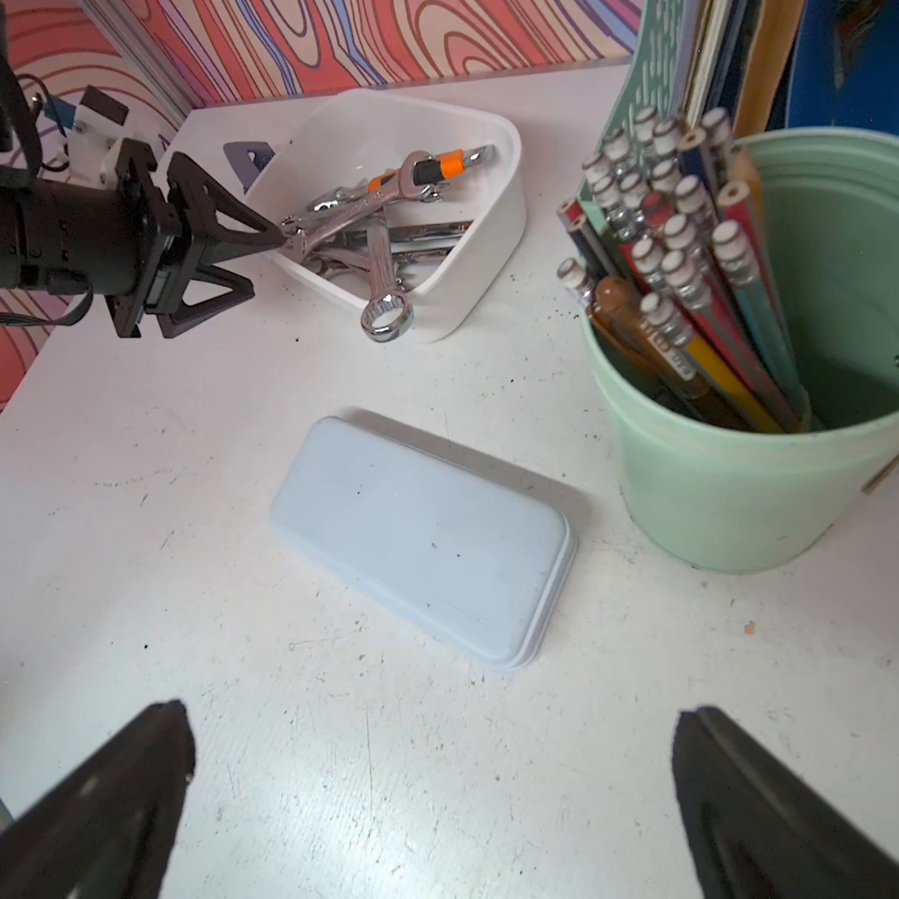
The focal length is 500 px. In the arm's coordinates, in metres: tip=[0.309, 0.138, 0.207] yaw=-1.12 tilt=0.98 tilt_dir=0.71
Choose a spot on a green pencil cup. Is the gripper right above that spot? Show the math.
Green pencil cup: at (893, 241)
Where the gripper would land: (585, 726)
Offset right in the image ≈ 0.132 m
Offset up in the image ≈ 0.134 m
Image right, in the arm's axes = (cos(yaw), sin(yaw)) = (cos(-1.12), sin(-1.12)) = (0.436, -0.900)
Image up, in the arm's axes = (-sin(yaw), cos(yaw)) = (0.900, 0.436)
Move = offset right · image right + offset up · image up = 0.132 · (0.436, -0.900) + 0.134 · (0.900, 0.436) = (0.178, -0.060) m
New position = tip + move = (0.309, 0.138) + (0.178, -0.060) = (0.487, 0.078) m
Distance to move = √(0.178² + (-0.060)²) = 0.188 m
Lined up (within 0.02 m)? 0.188 ≥ 0.02, so no
